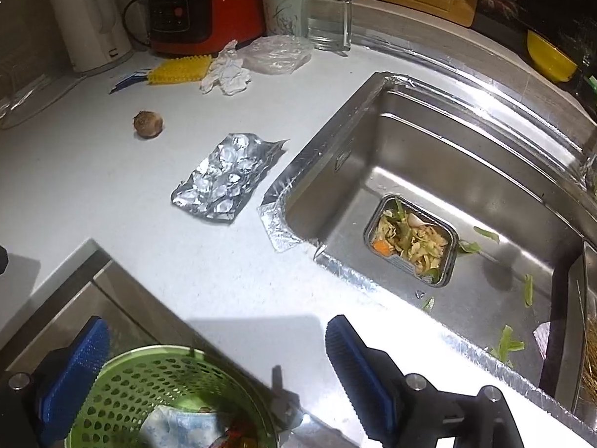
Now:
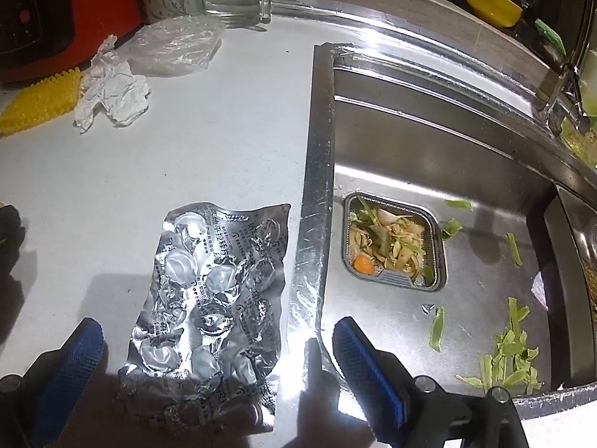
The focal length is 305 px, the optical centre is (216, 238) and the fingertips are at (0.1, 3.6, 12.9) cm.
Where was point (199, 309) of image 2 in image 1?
[229, 172]
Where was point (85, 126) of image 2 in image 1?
[206, 90]
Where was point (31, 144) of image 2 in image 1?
[170, 93]
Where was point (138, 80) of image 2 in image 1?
[243, 72]
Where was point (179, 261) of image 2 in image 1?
[229, 151]
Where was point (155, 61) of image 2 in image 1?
[258, 62]
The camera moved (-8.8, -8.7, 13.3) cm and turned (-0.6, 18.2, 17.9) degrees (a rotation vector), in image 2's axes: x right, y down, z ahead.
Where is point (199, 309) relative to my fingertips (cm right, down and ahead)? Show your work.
Match in image 1: (229, 172)
Lens distortion: small
With the camera's turn undone = (229, 172) rotated by (0.6, -18.2, -17.9) degrees = (108, 180)
Disparity in y = 180 - 309 = -129 px
Pixels from centre = 180 - 238 = -58 px
Depth = (focal length × move down - pixels from centre × move ahead) / disparity = (305 × (-8.7) - (-58) × 13.3) / (-129) = (-2653.5 - (-771.4)) / (-129) = -1882.1 / (-129) = 14.6 cm
Right of the camera = (x - centre x) × depth / focal length = (199 - 216) × 14.6 / 305 = -0.8 cm
Down from the camera = (y - centre y) × depth / focal length = (309 - 238) × 14.6 / 305 = 3.4 cm
Offset = (right, down, depth) - fingertips = (-0.8, 3.4, 14.6) - (0.1, 3.6, 12.9) = (-0.9, -0.2, 1.7) cm
If I closed now, would that point be between the fingertips? no
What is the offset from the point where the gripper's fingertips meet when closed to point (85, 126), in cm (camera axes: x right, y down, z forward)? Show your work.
Match in image 1: (206, 90)
Lens distortion: too large to triangulate
Depth ≈ 23.0 cm
Right of the camera ≈ -11.2 cm
Down from the camera ≈ -9.6 cm
Offset = (right, down, depth) - fingertips = (-11.2, -9.6, 23.0) - (0.1, 3.6, 12.9) = (-11.3, -13.2, 10.1) cm
If I closed now, would that point be between the fingertips? no
